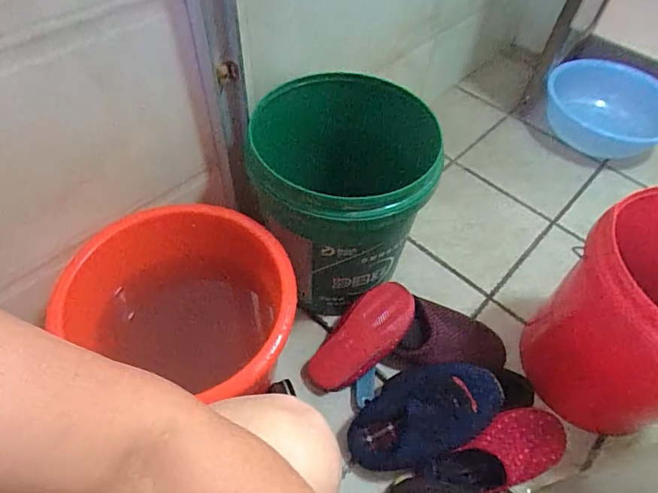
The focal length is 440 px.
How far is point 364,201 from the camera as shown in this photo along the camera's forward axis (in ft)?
2.016

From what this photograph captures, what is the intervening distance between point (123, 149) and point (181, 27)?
0.639 feet

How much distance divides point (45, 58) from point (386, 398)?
695mm

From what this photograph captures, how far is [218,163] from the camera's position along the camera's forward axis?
769 mm

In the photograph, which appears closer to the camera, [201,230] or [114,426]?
[114,426]

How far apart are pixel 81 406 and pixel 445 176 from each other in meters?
1.067

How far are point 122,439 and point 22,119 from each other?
475 millimetres

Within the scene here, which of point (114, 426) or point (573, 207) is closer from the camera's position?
point (114, 426)

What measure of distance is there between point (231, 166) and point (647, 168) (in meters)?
1.124

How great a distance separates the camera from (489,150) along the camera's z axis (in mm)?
1241

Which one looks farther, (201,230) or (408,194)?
(201,230)

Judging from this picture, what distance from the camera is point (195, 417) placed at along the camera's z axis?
0.884ft

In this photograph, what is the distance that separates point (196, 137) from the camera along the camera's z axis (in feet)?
2.406

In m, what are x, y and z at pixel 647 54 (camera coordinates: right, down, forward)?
(1.039, -0.626, 1.437)

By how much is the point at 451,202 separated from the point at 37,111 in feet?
2.957

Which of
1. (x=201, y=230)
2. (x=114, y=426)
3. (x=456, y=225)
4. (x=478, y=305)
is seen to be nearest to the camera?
(x=114, y=426)

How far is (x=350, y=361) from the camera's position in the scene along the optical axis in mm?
841

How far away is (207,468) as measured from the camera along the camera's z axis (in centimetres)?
25.3

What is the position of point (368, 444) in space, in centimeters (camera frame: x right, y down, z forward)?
(6.7, 33.5, 74.6)

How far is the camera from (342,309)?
0.888 meters

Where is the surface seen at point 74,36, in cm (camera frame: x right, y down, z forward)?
(-29.5, -24.3, 51.0)

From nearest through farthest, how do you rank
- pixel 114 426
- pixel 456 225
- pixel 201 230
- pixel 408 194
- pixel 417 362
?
1. pixel 114 426
2. pixel 408 194
3. pixel 201 230
4. pixel 417 362
5. pixel 456 225

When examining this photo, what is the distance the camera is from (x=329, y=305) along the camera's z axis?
0.880m
